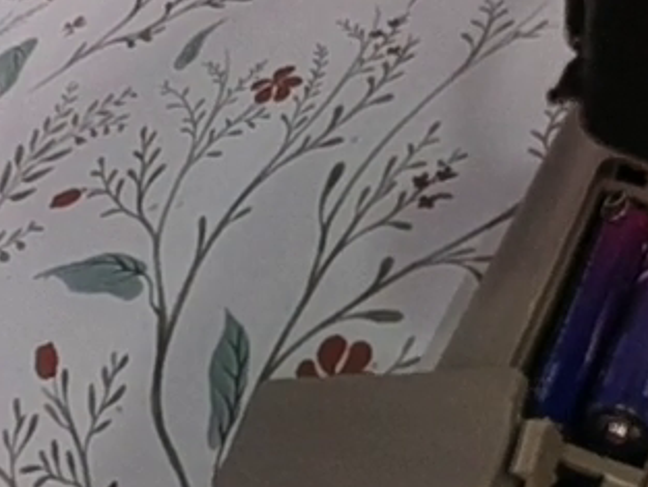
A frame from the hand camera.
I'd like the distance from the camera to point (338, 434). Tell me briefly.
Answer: Its depth is about 10.3 centimeters.
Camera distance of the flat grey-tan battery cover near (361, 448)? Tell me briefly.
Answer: It's 9.8 centimeters away.
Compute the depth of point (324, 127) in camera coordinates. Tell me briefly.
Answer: 16.9 centimeters.
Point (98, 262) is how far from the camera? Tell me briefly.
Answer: Looks like 16.1 centimeters.
